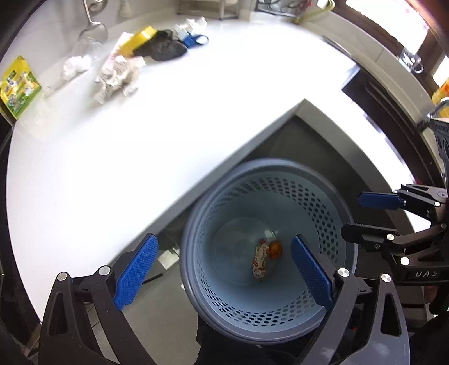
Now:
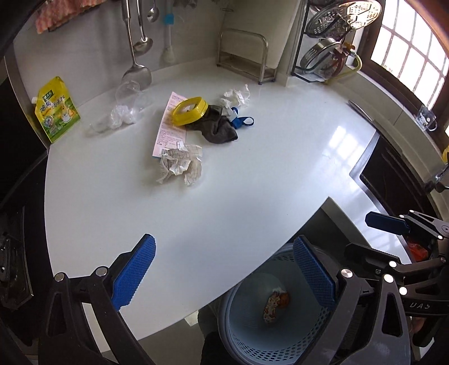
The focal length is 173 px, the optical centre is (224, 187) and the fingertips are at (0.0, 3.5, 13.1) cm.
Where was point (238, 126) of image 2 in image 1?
[190, 45]
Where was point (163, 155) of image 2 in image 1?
[102, 72]
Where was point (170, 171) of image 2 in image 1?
[108, 85]
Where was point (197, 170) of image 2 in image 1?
[136, 78]
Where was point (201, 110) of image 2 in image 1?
[148, 34]
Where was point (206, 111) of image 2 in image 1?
[154, 35]
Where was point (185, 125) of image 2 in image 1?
[133, 52]
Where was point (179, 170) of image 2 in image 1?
[117, 80]
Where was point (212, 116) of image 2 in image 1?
[160, 39]
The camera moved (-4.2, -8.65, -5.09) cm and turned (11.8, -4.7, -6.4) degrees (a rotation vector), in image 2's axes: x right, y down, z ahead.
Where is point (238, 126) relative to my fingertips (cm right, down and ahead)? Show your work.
In image 1: (190, 45)
Lens distortion: too large to triangulate
Depth by eye ≈ 32.9 cm
Right of the camera ≈ 2.6 cm
Down from the camera ≈ -12.2 cm
From the fingertips = (right, down, depth) − fingertips = (2.6, -12.2, 32.9) − (0.0, 3.5, 13.1) = (2.6, -15.7, 19.8) cm
Would closing now pinch that exact spot? no
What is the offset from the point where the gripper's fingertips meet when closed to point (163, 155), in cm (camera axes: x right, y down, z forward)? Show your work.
In image 1: (102, 72)
Lens distortion: too large to triangulate
Depth by eye ≈ 23.3 cm
Right of the camera ≈ -8.7 cm
Down from the camera ≈ -4.6 cm
From the fingertips = (right, down, depth) − fingertips = (-8.7, -4.6, 23.3) − (0.0, 3.5, 13.1) = (-8.7, -8.1, 10.2) cm
Would closing now pinch that exact spot? no
